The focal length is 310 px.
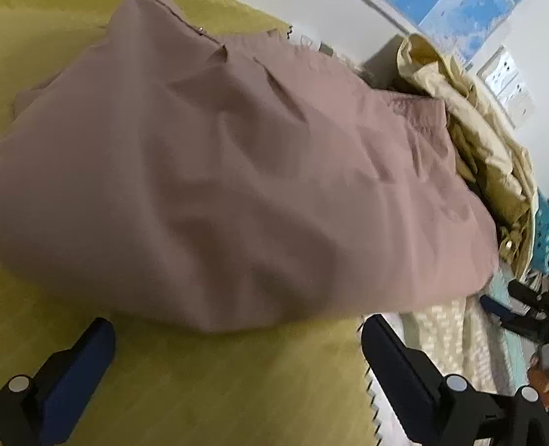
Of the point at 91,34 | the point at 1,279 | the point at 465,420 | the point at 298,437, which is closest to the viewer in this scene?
the point at 465,420

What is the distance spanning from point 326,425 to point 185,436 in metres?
0.07

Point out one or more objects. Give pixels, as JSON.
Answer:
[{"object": "dusty-pink garment", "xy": [227, 186]}]

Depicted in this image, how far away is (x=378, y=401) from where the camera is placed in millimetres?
147

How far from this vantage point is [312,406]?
125mm

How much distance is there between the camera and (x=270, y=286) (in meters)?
0.13

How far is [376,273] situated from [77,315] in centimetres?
13.9

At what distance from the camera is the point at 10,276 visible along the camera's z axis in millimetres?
83

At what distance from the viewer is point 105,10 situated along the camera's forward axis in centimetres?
25.4

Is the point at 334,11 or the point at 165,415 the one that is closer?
the point at 165,415

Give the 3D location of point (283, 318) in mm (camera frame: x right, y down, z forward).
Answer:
(5, 42, 134)

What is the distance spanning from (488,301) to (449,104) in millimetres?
261

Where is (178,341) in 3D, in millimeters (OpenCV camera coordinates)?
(-37, 46, 110)

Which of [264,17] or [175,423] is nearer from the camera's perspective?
[175,423]

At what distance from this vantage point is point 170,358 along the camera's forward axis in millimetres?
104

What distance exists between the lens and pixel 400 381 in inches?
3.19

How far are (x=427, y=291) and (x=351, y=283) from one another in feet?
0.26

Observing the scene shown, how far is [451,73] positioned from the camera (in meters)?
0.36
